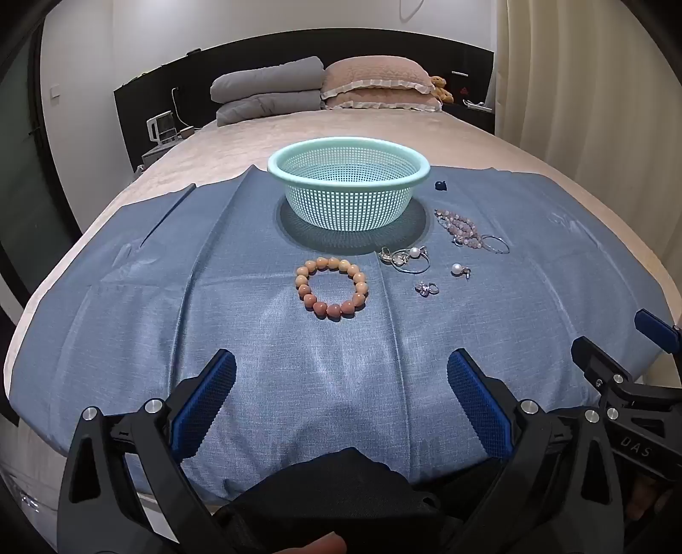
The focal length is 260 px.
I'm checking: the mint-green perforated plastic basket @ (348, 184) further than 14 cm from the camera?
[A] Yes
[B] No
[A] Yes
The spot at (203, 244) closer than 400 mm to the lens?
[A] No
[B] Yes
[B] Yes
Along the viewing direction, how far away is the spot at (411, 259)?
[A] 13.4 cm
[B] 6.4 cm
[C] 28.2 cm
[C] 28.2 cm
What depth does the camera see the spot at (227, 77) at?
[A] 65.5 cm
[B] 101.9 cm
[B] 101.9 cm
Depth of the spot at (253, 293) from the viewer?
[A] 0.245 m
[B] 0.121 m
[A] 0.245 m
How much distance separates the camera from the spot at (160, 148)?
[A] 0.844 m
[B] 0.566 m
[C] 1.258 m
[C] 1.258 m
